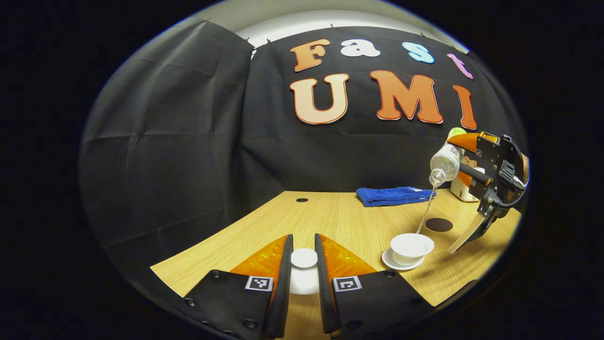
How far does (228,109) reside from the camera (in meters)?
0.668

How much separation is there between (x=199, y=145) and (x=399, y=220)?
81.4 centimetres

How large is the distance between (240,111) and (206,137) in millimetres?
329

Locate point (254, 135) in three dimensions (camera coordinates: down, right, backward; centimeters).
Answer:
(-25.0, -28.8, -84.3)

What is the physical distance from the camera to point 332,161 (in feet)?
2.424

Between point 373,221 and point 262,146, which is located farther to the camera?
point 262,146

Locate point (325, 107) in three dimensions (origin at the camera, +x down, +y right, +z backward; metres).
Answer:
(-0.380, 0.119, -0.709)

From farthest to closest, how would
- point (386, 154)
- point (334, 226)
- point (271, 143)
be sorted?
point (271, 143), point (386, 154), point (334, 226)

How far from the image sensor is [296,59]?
698 millimetres

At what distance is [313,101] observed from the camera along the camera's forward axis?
72.6 centimetres

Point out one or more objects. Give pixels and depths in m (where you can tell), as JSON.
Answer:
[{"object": "teacup lid", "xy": [302, 263], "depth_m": 0.094}, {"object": "dark round coaster", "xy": [438, 225]}, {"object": "wooden table", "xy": [331, 217], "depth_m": 0.481}, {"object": "water bottle", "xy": [444, 163]}, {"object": "folded blue cloth", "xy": [394, 195], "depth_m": 0.544}]

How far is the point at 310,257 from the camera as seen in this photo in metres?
0.101

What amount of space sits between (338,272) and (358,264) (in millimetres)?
17

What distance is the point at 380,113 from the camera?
0.610 meters

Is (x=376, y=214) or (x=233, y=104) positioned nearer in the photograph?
(x=376, y=214)

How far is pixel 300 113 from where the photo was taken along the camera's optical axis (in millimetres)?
759

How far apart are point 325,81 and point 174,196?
3.049ft

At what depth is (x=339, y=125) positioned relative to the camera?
0.696 m
